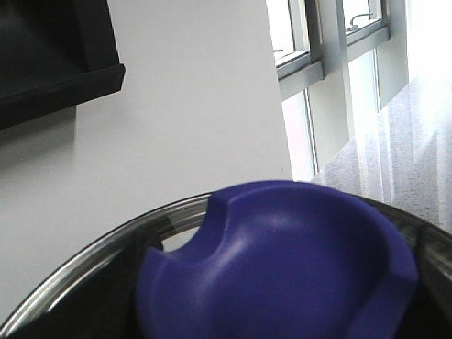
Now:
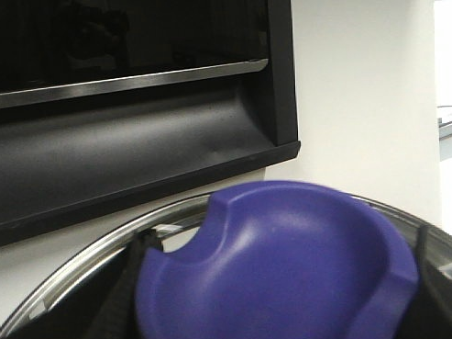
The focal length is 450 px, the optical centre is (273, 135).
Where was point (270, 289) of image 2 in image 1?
moved
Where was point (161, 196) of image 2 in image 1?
out of view
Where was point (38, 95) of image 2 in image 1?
out of view
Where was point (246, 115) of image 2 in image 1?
[27, 29]
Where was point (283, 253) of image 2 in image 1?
moved
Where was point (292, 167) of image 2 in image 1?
[114, 112]
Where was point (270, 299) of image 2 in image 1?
moved
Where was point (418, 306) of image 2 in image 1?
on the gripper
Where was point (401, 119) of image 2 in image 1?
[238, 47]
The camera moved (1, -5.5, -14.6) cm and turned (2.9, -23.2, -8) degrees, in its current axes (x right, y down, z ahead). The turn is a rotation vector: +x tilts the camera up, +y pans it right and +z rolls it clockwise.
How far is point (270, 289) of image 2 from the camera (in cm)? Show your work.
In image 1: it moved, so can't triangulate
Depth ≈ 9.4 cm
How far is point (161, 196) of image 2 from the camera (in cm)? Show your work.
In image 1: out of view, so can't triangulate
Depth ≈ 48.2 cm
